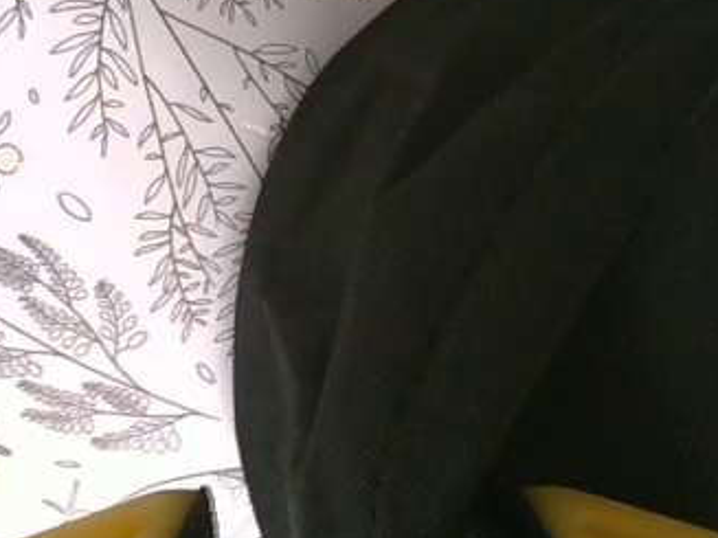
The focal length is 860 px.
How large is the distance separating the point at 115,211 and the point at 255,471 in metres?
0.065

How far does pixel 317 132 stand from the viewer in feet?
0.583

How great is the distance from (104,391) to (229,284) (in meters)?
0.036

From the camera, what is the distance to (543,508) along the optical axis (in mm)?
86

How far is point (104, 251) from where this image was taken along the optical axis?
18.2 centimetres

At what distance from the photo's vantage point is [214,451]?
20.1 cm

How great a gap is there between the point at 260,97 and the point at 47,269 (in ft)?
0.190

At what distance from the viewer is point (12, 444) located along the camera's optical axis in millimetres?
189

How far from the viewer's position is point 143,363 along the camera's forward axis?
0.191 metres

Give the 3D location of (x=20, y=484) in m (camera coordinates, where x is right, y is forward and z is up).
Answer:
(-0.075, 0.191, -0.048)

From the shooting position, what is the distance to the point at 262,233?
7.20 inches

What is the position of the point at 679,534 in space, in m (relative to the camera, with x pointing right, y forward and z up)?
(0.029, 0.080, -0.024)

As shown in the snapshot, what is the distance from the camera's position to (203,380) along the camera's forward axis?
0.642ft

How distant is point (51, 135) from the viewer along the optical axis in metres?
0.174

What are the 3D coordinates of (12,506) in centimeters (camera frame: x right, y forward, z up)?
(-7.7, 19.2, -5.3)

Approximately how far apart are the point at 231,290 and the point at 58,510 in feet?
0.208
